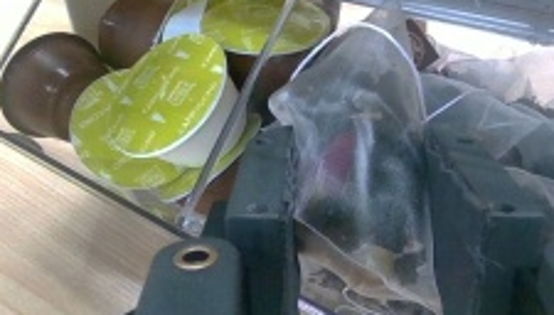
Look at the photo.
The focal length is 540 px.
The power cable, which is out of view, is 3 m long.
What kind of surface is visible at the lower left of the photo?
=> It is a light, wood-grained surface, like a tabletop.
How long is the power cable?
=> 3 m
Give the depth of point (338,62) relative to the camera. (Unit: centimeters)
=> Point (338,62) sits 9.2 cm from the camera.
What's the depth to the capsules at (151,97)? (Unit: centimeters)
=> The capsules at (151,97) is at a depth of 20.3 cm.
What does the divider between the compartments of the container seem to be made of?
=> Clear plastic
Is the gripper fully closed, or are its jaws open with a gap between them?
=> Open, with a gap
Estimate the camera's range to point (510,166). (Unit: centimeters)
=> The estimated depth of point (510,166) from the camera is 17.0 cm.
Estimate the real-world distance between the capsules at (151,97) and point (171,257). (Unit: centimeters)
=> Taking depth into account, the capsules at (151,97) and point (171,257) are 14.0 cm apart.
